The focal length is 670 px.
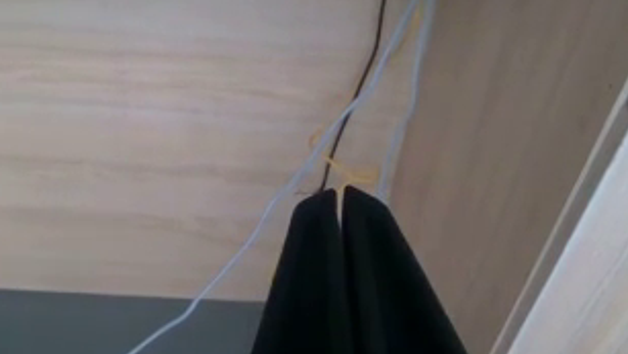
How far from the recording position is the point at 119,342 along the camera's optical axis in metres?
1.157

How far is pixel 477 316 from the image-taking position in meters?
0.618

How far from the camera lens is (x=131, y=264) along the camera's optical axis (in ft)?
3.868

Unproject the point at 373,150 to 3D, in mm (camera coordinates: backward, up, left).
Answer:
(-1002, 34, -86)

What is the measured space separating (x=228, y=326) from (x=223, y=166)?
321 mm

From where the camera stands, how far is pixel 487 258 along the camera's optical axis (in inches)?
23.90

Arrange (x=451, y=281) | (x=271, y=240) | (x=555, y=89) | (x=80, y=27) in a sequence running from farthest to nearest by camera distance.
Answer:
(x=271, y=240)
(x=80, y=27)
(x=451, y=281)
(x=555, y=89)

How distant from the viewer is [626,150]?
1.343 ft

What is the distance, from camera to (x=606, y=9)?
44.3cm

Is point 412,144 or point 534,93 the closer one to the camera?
point 534,93

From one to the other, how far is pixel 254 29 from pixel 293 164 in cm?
22.8

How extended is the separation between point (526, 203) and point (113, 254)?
815 millimetres

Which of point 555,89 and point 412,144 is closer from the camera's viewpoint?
point 555,89

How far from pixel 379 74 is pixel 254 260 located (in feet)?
1.386

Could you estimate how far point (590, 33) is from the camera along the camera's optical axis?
45.8cm

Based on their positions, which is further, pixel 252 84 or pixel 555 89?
pixel 252 84

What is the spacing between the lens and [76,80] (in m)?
0.933

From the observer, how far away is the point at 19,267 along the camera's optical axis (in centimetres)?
118.3

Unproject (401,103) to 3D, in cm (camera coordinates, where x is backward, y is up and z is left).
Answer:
(-94.6, 9.5, -11.9)

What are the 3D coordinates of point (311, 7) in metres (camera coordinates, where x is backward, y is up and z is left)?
(-0.864, 0.204, 0.003)

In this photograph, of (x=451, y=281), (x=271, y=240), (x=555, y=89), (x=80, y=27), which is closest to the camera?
(x=555, y=89)

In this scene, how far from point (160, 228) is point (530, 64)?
72.8 cm

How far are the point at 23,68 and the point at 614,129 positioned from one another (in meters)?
0.766
